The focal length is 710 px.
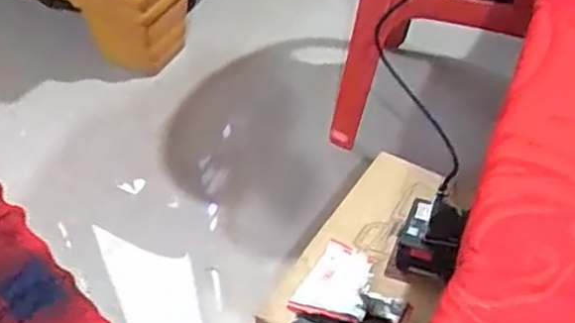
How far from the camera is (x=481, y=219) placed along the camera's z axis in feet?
1.565

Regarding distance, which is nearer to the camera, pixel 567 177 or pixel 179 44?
pixel 567 177

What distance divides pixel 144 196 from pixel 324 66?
49.8 cm

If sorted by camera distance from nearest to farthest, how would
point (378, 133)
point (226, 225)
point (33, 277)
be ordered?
point (33, 277), point (226, 225), point (378, 133)

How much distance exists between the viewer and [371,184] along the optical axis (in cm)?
104.1

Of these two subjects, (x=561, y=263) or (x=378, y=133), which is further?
(x=378, y=133)

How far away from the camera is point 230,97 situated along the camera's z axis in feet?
5.323

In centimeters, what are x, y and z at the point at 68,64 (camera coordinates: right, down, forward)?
(-50.8, -22.4, 168.5)

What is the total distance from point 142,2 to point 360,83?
0.464m

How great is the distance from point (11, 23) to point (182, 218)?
0.705 meters

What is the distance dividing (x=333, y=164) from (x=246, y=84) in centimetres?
38.3

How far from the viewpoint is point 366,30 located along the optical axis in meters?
1.213

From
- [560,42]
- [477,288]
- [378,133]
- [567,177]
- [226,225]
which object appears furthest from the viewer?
[378,133]

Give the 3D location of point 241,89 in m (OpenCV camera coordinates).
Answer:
(-0.104, -0.163, 1.635)

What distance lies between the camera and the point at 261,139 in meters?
1.446

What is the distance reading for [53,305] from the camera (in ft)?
0.949

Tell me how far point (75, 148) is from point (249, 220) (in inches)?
15.37

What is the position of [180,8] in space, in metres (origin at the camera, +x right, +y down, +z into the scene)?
(-0.223, -0.321, 1.517)

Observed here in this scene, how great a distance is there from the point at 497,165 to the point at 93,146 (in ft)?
3.377

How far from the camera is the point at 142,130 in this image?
136.9cm

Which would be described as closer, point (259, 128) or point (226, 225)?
point (226, 225)

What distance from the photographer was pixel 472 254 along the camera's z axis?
1.491 ft

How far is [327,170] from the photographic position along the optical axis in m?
1.338
